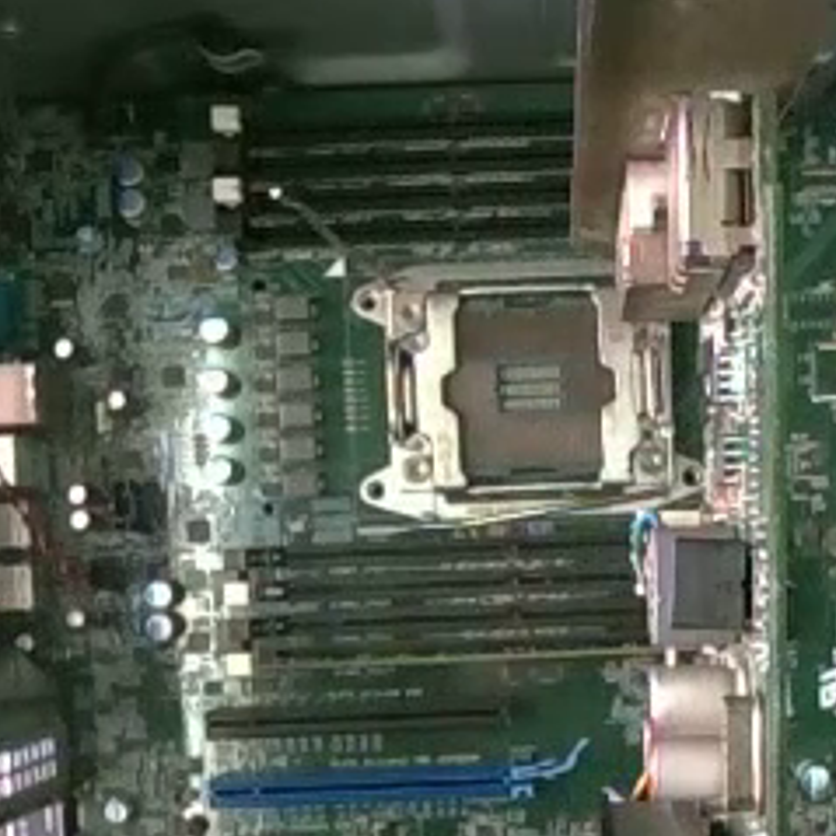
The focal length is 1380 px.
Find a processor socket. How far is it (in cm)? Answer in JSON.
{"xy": [526, 397], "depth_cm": 40.9}
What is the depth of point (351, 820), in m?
0.415
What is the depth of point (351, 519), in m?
0.411
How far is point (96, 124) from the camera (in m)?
0.406
